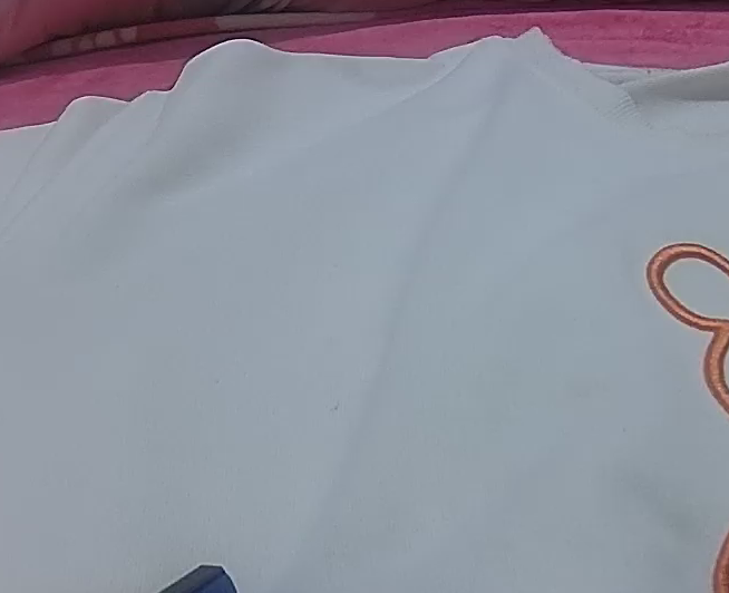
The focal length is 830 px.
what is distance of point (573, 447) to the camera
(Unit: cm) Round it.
17
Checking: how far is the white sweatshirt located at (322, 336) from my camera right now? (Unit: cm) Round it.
20
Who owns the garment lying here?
I can't tell from the photo who owns it.
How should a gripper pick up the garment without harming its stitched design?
Pinch a loose fold of plain fabric gently and keep away from the stitching.
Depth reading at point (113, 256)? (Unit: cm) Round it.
24
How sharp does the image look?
Slightly soft and grainy
